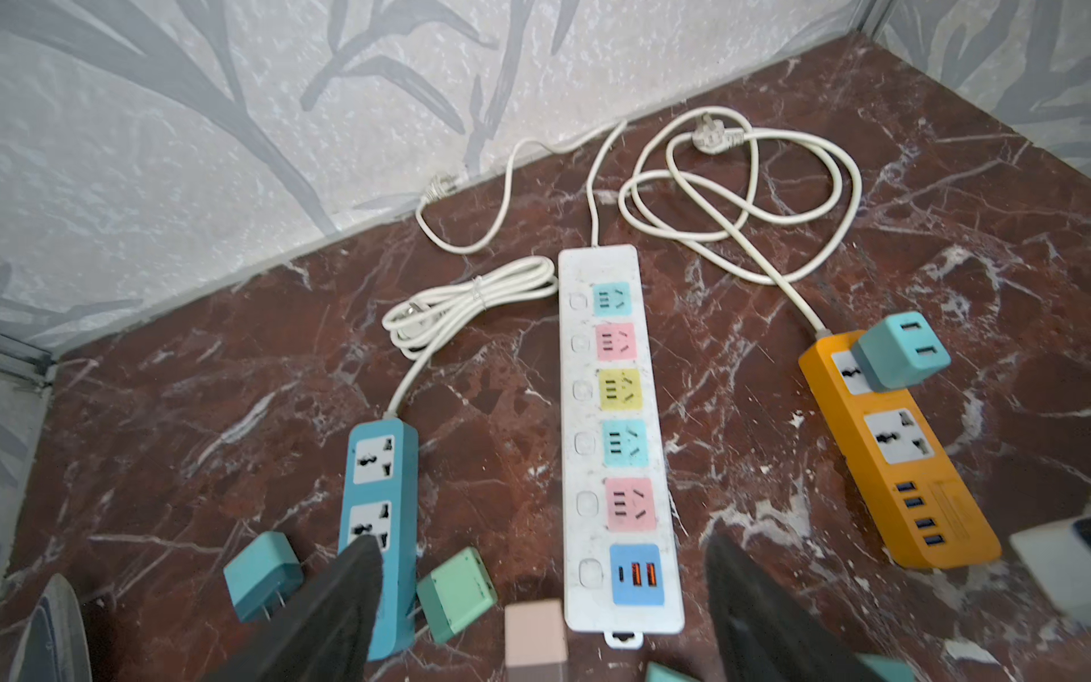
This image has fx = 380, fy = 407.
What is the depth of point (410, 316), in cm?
37.0
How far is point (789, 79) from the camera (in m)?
0.51
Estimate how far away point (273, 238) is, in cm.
49.3
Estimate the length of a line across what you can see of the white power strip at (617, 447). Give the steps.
Physical size ≈ 7.7 cm
Edge pixels: (562, 452), (661, 444)
Size in pixels = √((661 - 562)² + (452 - 444)²) = 99 px
